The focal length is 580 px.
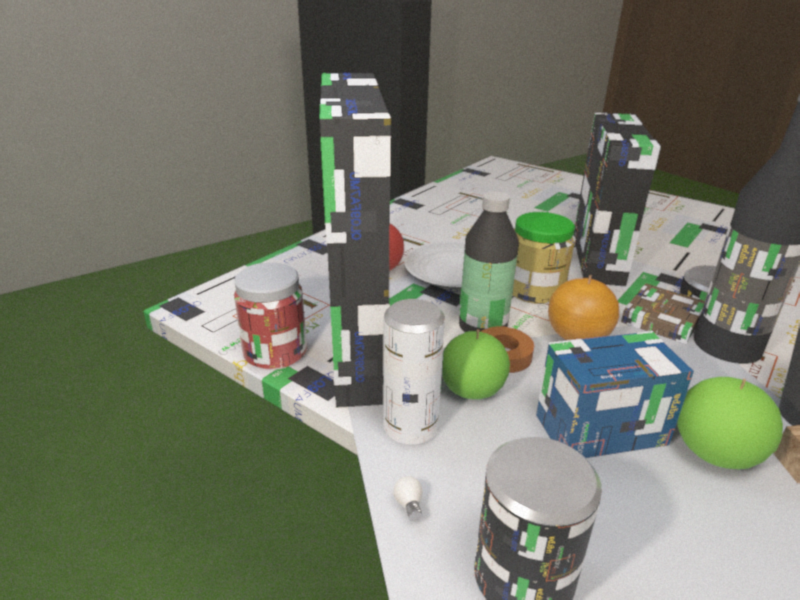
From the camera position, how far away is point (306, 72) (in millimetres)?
2197

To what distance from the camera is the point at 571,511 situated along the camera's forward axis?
0.352 meters

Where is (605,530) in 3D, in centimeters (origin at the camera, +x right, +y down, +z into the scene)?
(16.7, 18.7, 47.1)

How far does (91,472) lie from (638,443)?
5.158ft

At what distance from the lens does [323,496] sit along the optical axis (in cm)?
156.5

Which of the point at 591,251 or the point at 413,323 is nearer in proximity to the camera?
the point at 413,323

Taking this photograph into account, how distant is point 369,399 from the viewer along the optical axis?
0.593 metres

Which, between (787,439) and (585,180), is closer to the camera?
(787,439)

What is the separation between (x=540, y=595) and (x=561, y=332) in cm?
34.9

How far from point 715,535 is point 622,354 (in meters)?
0.161

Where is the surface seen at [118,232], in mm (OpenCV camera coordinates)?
(-1280, -307, 2644)

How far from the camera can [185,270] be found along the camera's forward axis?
8.785ft

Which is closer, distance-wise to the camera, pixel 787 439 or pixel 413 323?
pixel 413 323

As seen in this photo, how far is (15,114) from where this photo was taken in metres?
2.236

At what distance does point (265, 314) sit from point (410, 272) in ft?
0.881

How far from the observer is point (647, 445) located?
1.796 feet

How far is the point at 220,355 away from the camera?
674mm
